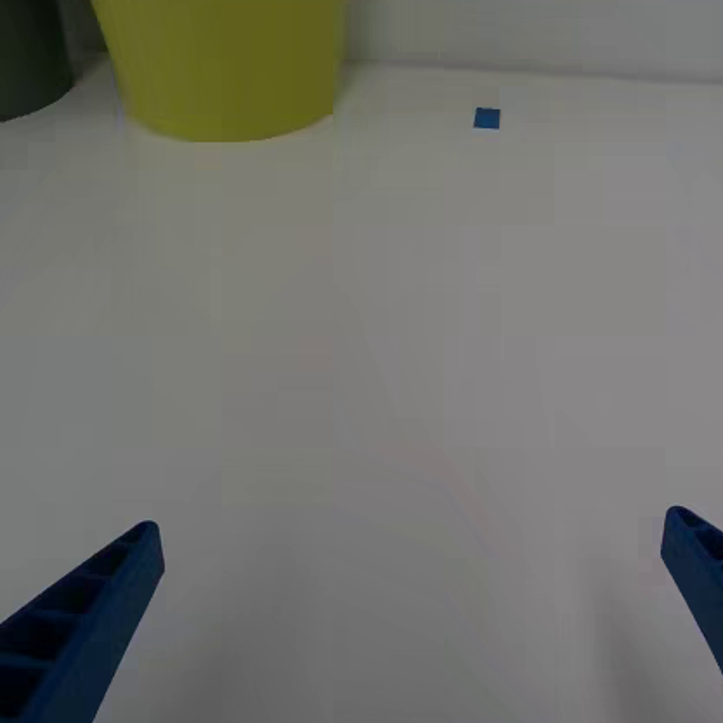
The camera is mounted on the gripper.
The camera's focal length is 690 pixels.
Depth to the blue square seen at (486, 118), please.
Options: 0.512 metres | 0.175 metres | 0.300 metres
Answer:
0.512 metres
